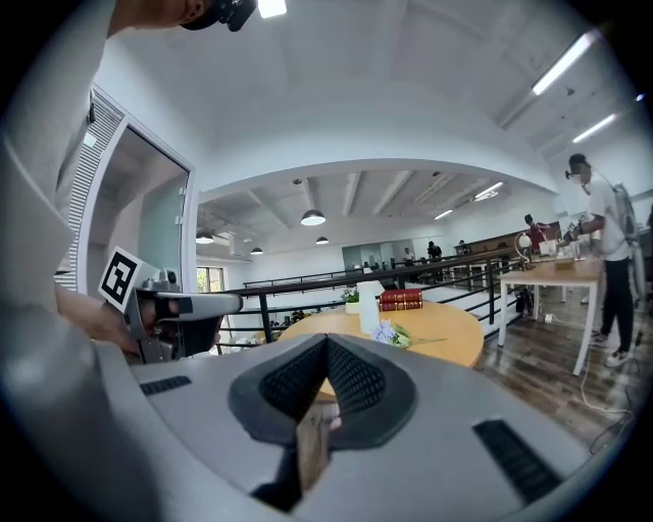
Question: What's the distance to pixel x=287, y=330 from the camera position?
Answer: 76.5 centimeters, roughly.

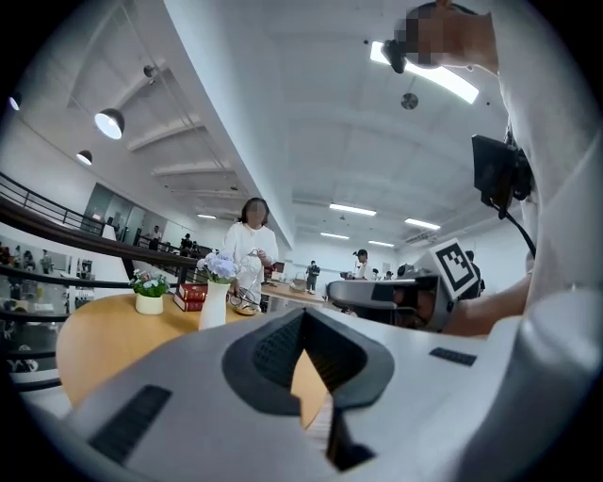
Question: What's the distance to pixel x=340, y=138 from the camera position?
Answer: 236.1 centimeters, roughly.

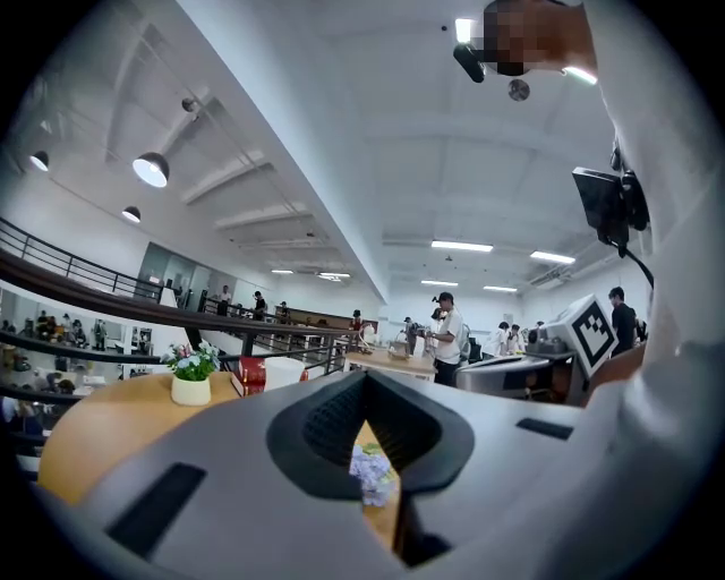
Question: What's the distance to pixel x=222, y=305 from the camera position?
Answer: 446.8 centimeters, roughly.

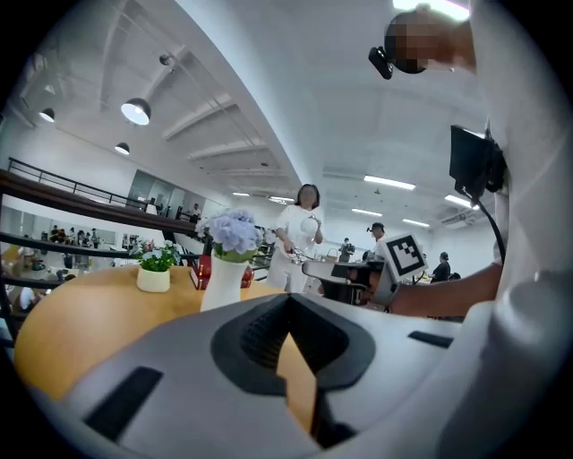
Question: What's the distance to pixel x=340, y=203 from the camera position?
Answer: 548.9 centimeters, roughly.

